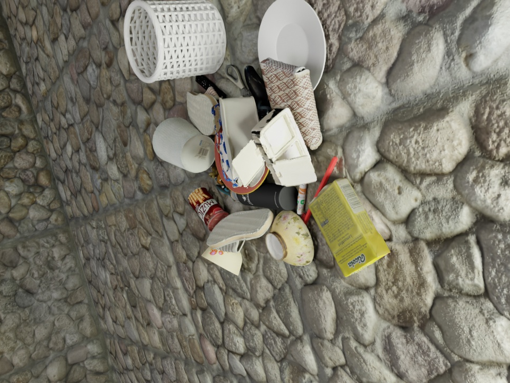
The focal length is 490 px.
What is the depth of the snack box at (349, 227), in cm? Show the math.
Edges: (324, 188), (368, 265)
Real size across the view ≈ 18.4 cm
Size in pixels = √((368 - 324)² + (265 - 188)²) = 89 px
Distance from the camera = focal length × real size / size in pixels = 490 × 18.4 / 89 = 101.3 cm
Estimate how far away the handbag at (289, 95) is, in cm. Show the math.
Edges: (291, 64), (311, 149)
Real size across the view ≈ 18.1 cm
Size in pixels = √((311 - 291)² + (149 - 64)²) = 87 px
Distance from the camera = focal length × real size / size in pixels = 490 × 18.1 / 87 = 101.9 cm
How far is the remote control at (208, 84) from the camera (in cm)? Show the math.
Edges: (196, 75), (223, 98)
Real size across the view ≈ 9.4 cm
Size in pixels = √((223 - 196)² + (98 - 75)²) = 35 px
Distance from the camera = focal length × real size / size in pixels = 490 × 9.4 / 35 = 131.6 cm
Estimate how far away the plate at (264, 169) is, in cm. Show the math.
Edges: (214, 147), (266, 178)
Real size across the view ≈ 14.9 cm
Size in pixels = √((266 - 214)² + (178 - 147)²) = 61 px
Distance from the camera = focal length × real size / size in pixels = 490 × 14.9 / 61 = 119.7 cm
